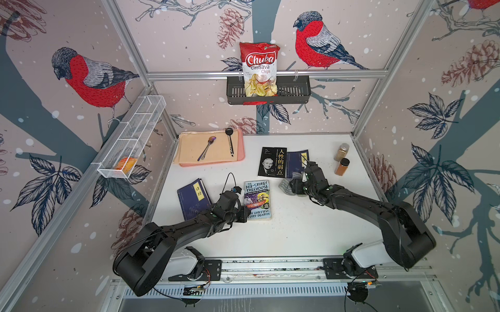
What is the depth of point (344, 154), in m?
1.045
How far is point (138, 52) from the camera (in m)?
0.864
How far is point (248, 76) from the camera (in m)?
0.872
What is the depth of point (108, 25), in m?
0.737
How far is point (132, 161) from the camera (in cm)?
69.7
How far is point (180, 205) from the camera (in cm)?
90.3
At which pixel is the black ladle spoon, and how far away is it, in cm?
(229, 131), 122.9 cm
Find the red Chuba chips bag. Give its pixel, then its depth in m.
(259, 60), 0.830 m
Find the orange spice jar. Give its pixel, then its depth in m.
(341, 169), 1.003 m
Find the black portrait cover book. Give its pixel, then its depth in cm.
(272, 163), 106.3 cm
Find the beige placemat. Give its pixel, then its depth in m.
(204, 146), 1.164 m
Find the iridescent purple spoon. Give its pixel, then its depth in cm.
(212, 138), 120.5 cm
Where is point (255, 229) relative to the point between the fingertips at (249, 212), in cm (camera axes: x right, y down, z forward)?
3.0, 7.2, -1.5
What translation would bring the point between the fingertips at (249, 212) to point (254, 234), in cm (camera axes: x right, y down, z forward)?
2.4, 9.4, -1.4
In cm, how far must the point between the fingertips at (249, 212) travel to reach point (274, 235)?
15.1
